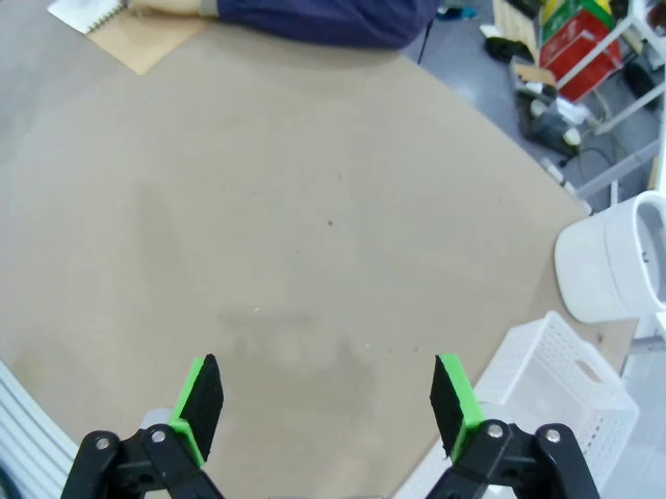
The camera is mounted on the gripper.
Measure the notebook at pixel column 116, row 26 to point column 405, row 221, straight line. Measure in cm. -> 46.0 cm
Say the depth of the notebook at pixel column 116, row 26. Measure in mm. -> 381 mm
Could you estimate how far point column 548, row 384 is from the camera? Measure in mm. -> 383 mm
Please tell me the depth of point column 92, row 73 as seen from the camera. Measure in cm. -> 36.3 cm
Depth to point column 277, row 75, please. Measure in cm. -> 40.3 cm
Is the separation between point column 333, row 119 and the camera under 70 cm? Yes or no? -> Yes
